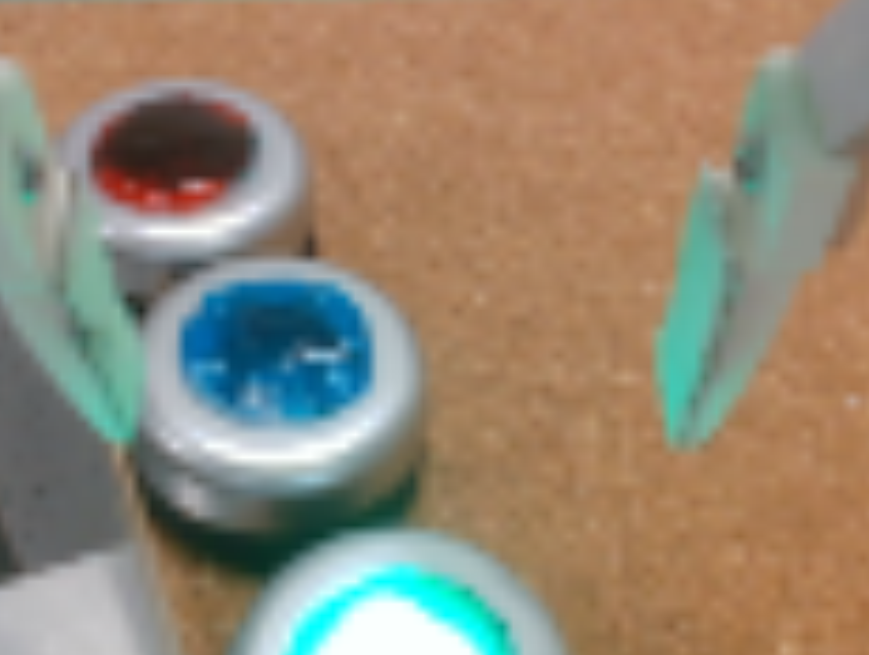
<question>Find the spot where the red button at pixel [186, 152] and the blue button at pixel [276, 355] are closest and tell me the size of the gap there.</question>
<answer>33 mm</answer>
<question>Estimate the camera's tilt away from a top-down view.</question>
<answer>42 degrees</answer>
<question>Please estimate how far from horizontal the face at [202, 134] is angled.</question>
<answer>4 degrees</answer>
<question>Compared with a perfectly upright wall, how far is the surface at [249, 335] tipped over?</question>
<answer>82 degrees</answer>
